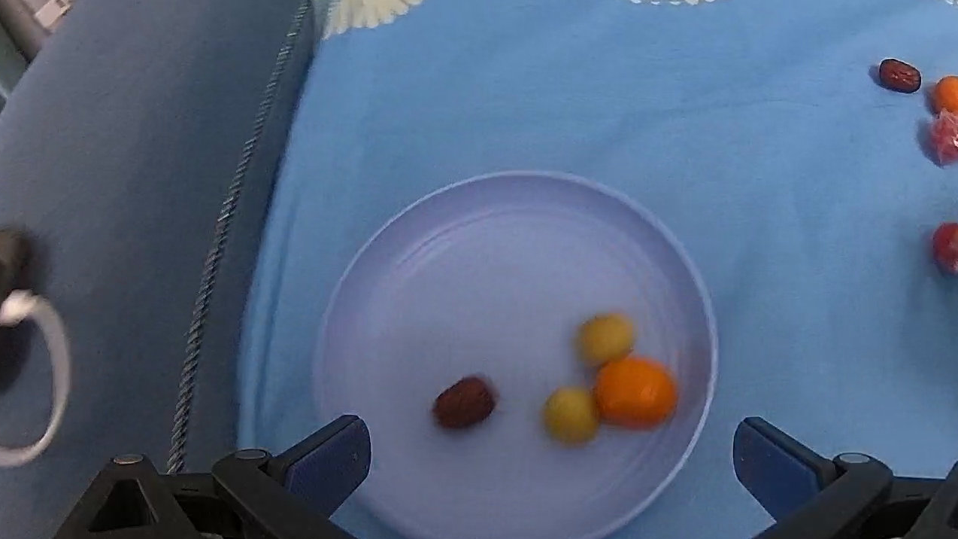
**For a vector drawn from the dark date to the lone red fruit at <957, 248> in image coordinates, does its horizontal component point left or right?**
Right

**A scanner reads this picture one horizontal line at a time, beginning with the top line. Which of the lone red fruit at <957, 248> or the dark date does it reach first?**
The lone red fruit

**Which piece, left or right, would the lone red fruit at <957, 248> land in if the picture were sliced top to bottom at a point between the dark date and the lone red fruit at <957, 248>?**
Right

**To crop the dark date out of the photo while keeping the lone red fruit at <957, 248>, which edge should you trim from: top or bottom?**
Bottom

